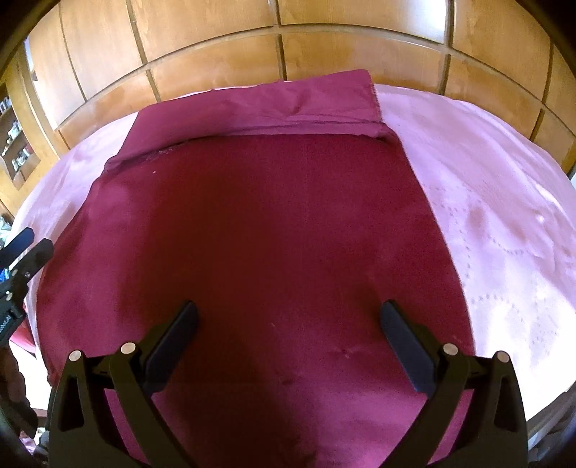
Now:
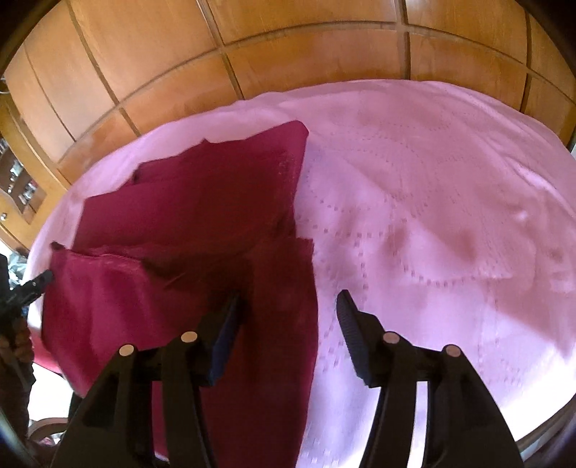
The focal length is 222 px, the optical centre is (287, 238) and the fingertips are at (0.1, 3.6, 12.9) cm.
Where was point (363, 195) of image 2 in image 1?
[444, 178]
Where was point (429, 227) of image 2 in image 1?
[495, 211]
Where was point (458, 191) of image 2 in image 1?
[502, 193]
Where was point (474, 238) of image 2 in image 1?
[520, 226]
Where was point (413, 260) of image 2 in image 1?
[492, 232]
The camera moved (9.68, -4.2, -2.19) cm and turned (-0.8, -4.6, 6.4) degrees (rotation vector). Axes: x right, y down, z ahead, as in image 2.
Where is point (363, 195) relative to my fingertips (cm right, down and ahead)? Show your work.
Same point in image 1: (444, 178)
Lens distortion: too large to triangulate
Estimated depth ≈ 18.4 cm
Right of the camera ≈ 6.7 cm
Down from the camera ≈ -3.8 cm
From the fingertips = (right, down, depth) - fingertips = (6.7, -3.8, 18.4) - (0.1, 3.6, 12.9) = (6.6, -7.4, 5.5) cm
Would the fingertips close on that exact spot? no
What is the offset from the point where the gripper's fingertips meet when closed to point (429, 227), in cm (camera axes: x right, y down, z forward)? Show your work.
Same point in image 1: (495, 211)
Lens distortion: too large to triangulate
Estimated depth ≈ 15.6 cm
Right of the camera ≈ 11.8 cm
Down from the camera ≈ -0.9 cm
From the fingertips = (right, down, depth) - fingertips = (11.8, -0.9, 15.6) - (0.1, 3.6, 12.9) = (11.7, -4.5, 2.7) cm
Would the fingertips close on that exact spot? no
